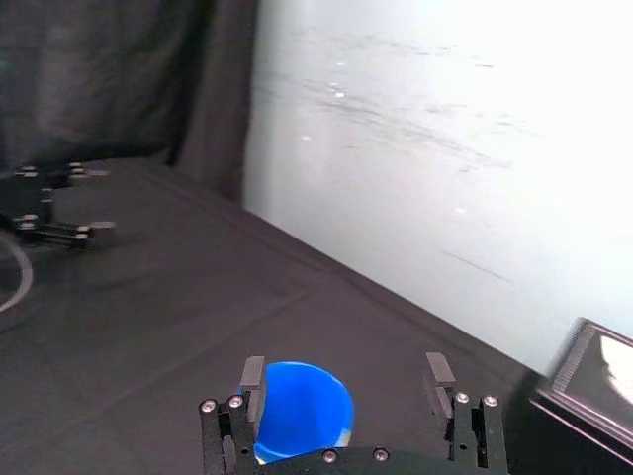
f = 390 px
Q1. what depth is the spot at pixel (217, 258) at
A1. 527mm.

Q2. The spot at pixel (605, 22) is it farther from camera than the spot at pixel (486, 253)? True or false?
A2. False.

Q3. Give me the depth of the spot at pixel (350, 458).
A3. 117mm.

Q4. Quick one: depth of the spot at pixel (287, 28)?
A4. 843mm.

